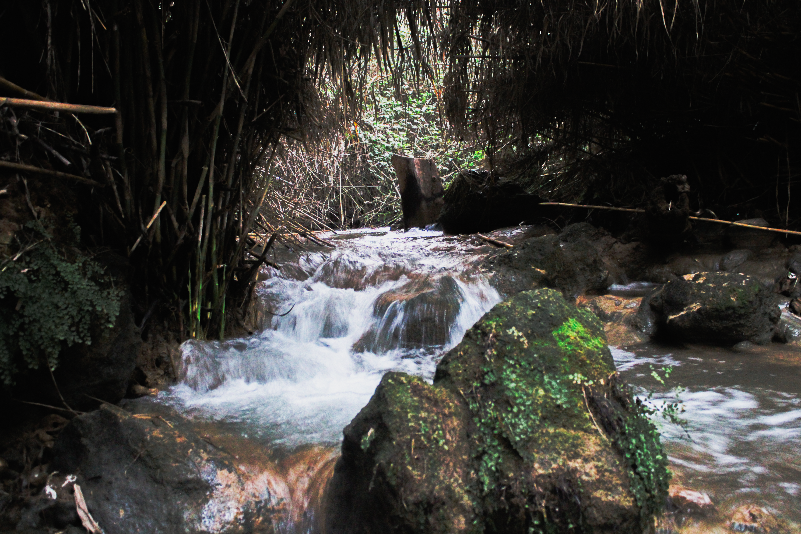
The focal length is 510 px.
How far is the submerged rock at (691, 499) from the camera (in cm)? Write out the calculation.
Endpoints: (668, 496), (715, 508)
True size ≈ 18.4 cm
Size in pixels = √((715 − 668)² + (508 − 496)²) = 49 px
Distance from the camera = focal length × true size / size in pixels = 510 × 18.4 / 49 = 191.5 cm
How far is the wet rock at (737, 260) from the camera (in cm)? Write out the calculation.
Endpoints: (719, 268), (751, 251)
True size ≈ 37.0 cm
Size in pixels = √((751 − 719)² + (268 − 251)²) = 36 px
Distance from the camera = focal length × true size / size in pixels = 510 × 37.0 / 36 = 524.2 cm
